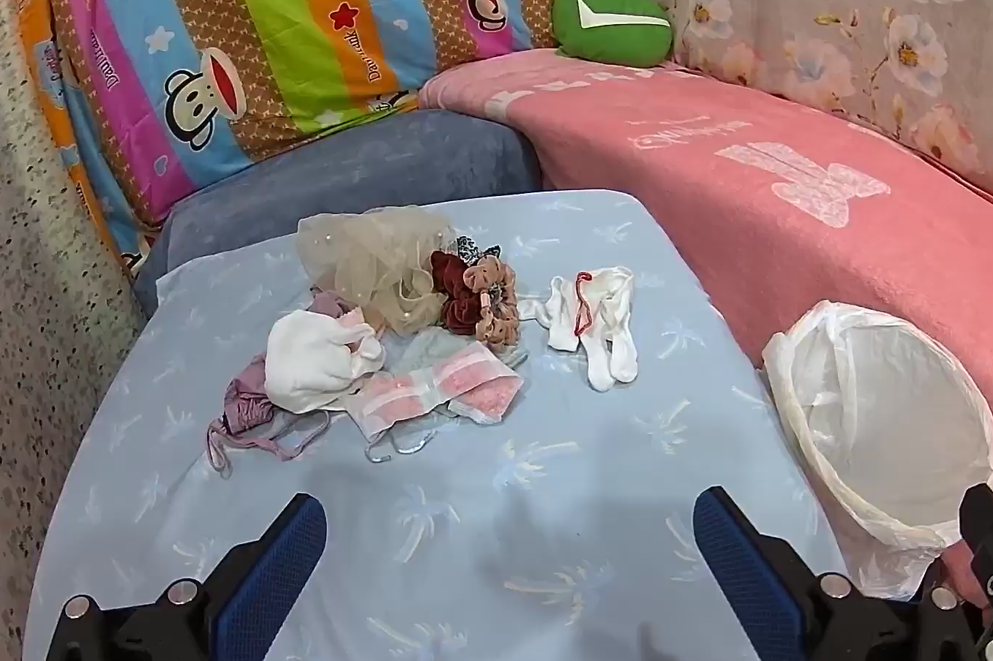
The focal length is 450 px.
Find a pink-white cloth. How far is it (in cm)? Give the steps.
Position in the image: (473, 379)
Opposite edges: (356, 423), (516, 373)
Apparent span = sqrt((516 - 356)^2 + (423 - 373)^2) = 168 px
Real span: about 11.7 cm
Depth = focal length * real span / apparent span = 450 * 11.7 / 168 = 31.3 cm
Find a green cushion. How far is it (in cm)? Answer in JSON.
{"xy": [604, 19], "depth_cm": 97.1}
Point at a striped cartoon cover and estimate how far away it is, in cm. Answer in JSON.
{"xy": [189, 49], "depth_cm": 56.3}
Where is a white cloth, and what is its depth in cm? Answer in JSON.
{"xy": [311, 365], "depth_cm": 30.0}
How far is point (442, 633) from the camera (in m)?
0.209
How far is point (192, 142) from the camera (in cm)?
69.5
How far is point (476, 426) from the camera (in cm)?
30.5
